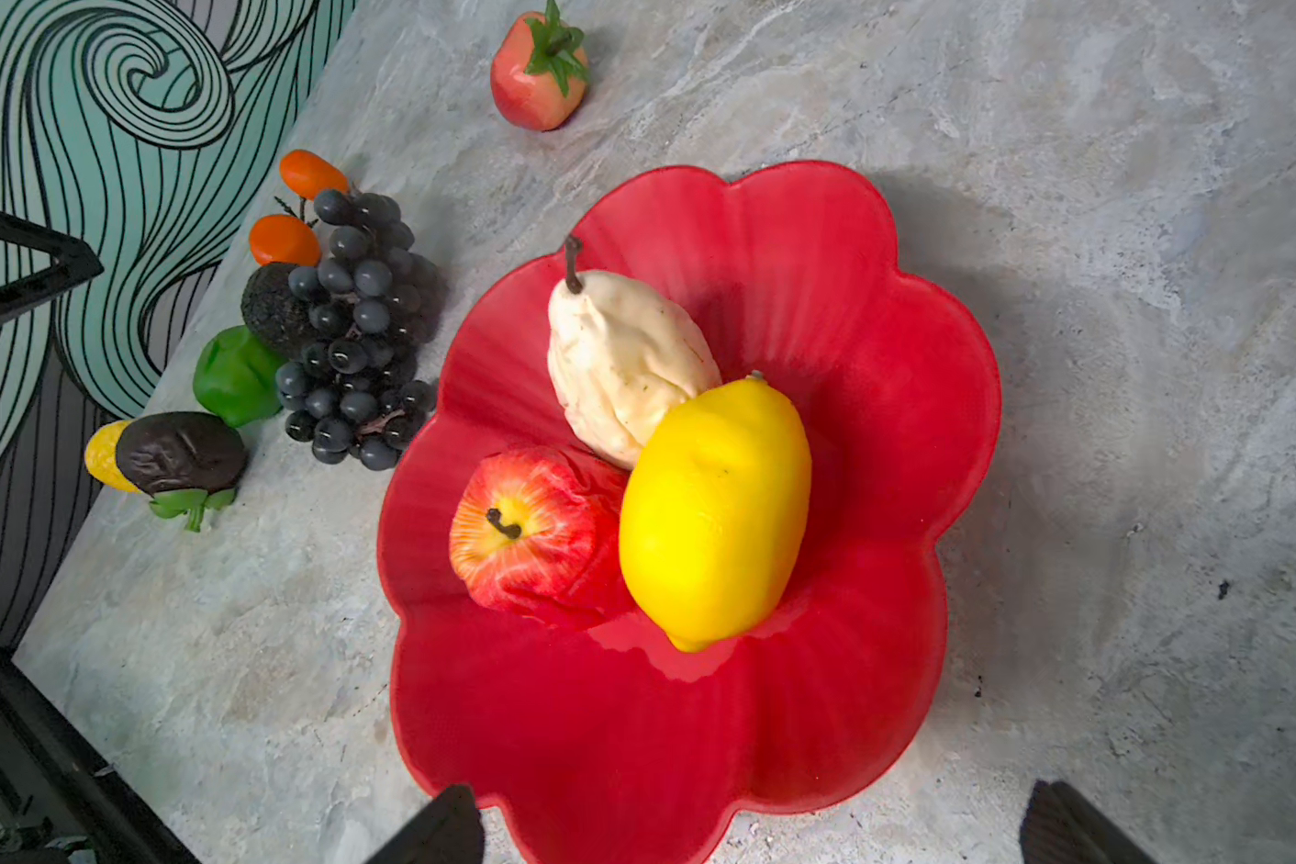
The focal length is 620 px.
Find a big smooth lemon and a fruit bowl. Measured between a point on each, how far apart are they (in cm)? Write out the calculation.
Big smooth lemon: at (713, 510), depth ≈ 19.9 cm
Fruit bowl: at (672, 758), depth ≈ 21.2 cm
Gap across the image ≈ 8.1 cm
Depth gap = 21.2 - 19.9 = 1.3 cm
Straight-line distance = √(gap across the image² + depth gap²) = √(8.1² + 1.3²) = 8.2 cm
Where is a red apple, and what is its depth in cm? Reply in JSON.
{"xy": [525, 533], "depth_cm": 22.0}
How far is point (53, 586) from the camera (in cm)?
49.3
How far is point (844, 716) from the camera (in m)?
0.181
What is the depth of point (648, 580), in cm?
19.9
